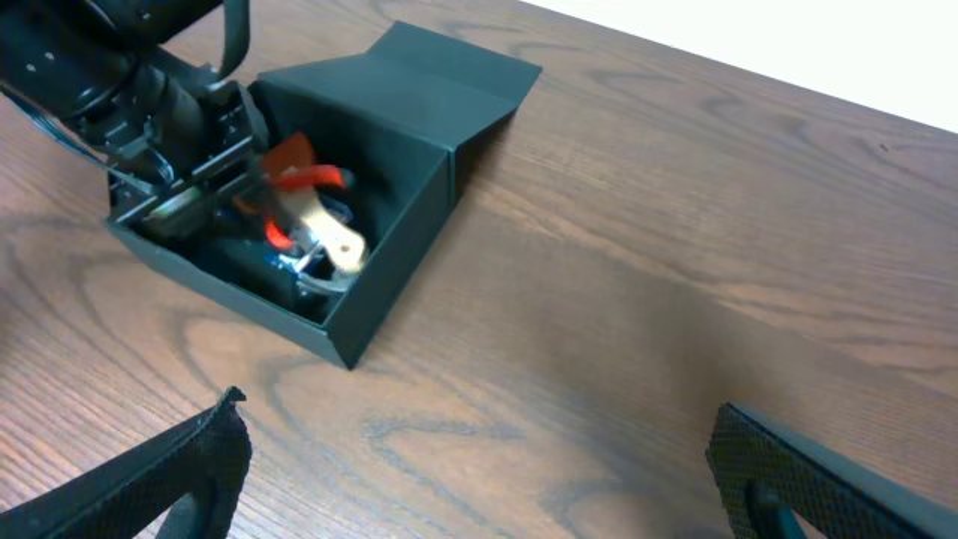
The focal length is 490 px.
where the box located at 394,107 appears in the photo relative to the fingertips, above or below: above
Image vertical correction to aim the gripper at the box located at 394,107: up
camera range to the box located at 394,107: 44.8cm
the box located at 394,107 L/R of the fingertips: left
